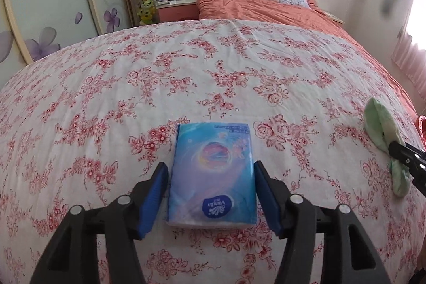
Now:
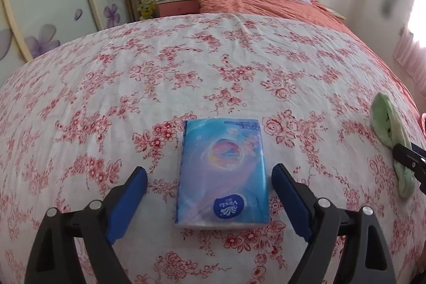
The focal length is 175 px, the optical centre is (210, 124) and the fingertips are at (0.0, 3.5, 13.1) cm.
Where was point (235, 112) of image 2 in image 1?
[227, 117]
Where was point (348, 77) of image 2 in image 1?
[342, 81]
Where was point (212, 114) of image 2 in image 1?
[205, 119]
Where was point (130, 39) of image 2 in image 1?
[128, 44]
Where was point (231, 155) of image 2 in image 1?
[220, 158]
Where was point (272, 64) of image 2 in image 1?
[265, 69]
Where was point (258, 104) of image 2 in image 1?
[250, 109]
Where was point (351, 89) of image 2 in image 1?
[345, 93]
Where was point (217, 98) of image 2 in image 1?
[210, 103]
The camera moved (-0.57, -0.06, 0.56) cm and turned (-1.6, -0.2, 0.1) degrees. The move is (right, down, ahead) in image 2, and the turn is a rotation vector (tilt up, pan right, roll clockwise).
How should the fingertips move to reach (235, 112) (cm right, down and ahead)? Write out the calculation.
Same point in image 1: (227, 117)
Lens distortion: small
With the camera's turn undone = (227, 117) rotated by (1.6, 0.2, -0.1) degrees = (228, 112)
Shift in x = 228 - 235 = -7 px, too small to triangulate
Estimated depth ≈ 15.0 cm
Right of the camera = (x - centre x) · depth / focal length = (235 - 210) · 15.0 / 175 = 2.1 cm
Down from the camera = (y - centre y) · depth / focal length = (112 - 124) · 15.0 / 175 = -1.0 cm
Offset = (right, down, depth) - fingertips = (2.1, -1.0, 15.0) - (0.0, 3.5, 13.1) = (2.1, -4.5, 1.9) cm
Between the fingers? no
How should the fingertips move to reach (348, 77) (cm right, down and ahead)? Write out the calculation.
Same point in image 1: (342, 81)
Lens distortion: too large to triangulate
Estimated depth ≈ 19.1 cm
Right of the camera ≈ 20.3 cm
Down from the camera ≈ -6.9 cm
Offset = (right, down, depth) - fingertips = (20.3, -6.9, 19.1) - (0.0, 3.5, 13.1) = (20.3, -10.4, 6.0) cm
Between the fingers? no
